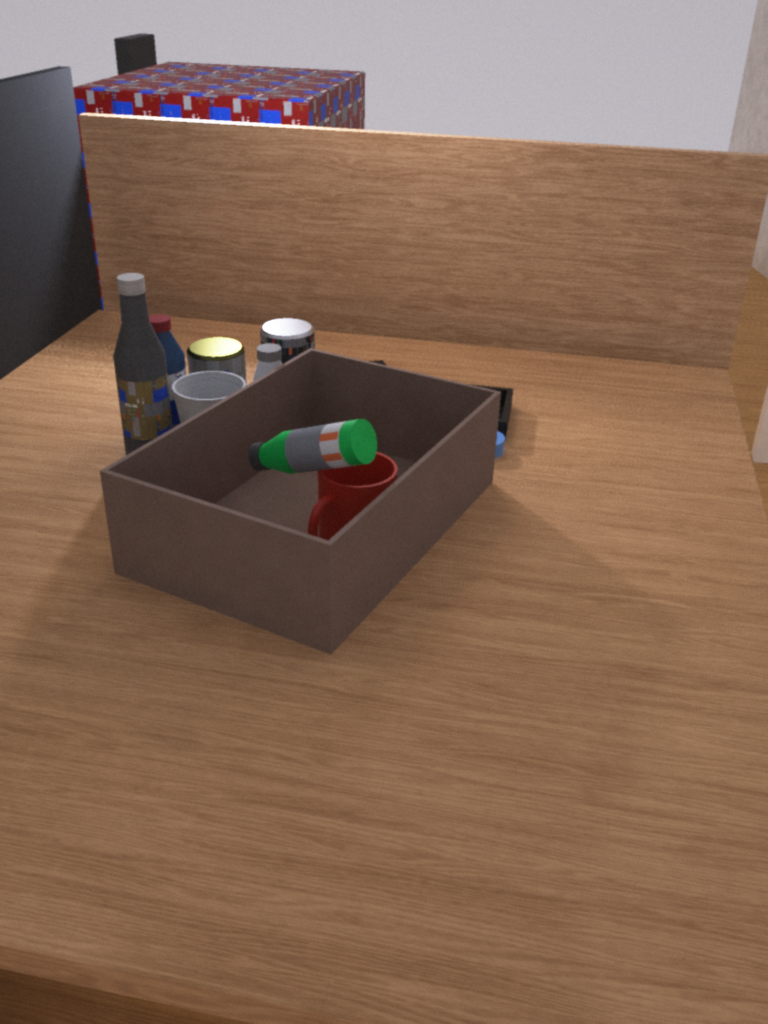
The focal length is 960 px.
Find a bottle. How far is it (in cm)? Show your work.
Pixel: (140, 368)
Endpoints: (114, 365), (165, 359)
Size in pixels = √((165 - 114)² + (365 - 359)²) = 51 px
True size ≈ 5.9 cm
Depth = focal length · true size / size in pixels = 960 · 5.9 / 51 = 111.1 cm
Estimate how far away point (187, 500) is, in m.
0.886
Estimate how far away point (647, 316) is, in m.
1.544
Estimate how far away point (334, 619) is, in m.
0.871
